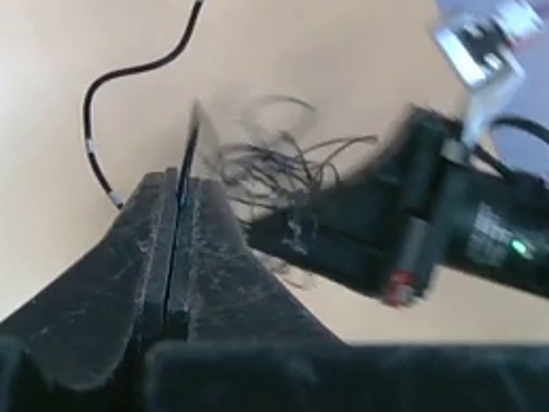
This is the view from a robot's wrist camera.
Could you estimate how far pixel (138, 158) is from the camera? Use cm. around 54.2 centimetres
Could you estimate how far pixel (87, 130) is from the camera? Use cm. around 51.7 centimetres
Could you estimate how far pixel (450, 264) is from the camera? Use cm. around 45.1 centimetres
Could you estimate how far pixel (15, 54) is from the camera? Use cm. around 48.5 centimetres
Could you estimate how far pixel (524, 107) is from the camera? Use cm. around 80.6 centimetres
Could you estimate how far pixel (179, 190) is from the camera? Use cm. around 13.3 centimetres
